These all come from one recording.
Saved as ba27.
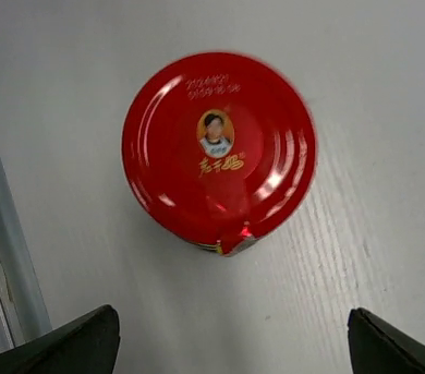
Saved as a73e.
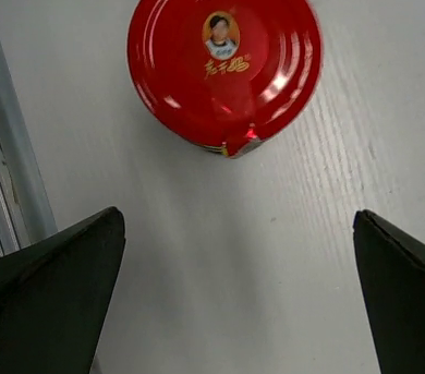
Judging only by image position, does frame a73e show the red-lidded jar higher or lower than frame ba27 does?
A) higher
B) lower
A
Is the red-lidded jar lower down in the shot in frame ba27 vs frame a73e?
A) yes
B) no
A
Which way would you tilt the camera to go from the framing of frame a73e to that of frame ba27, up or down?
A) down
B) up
B
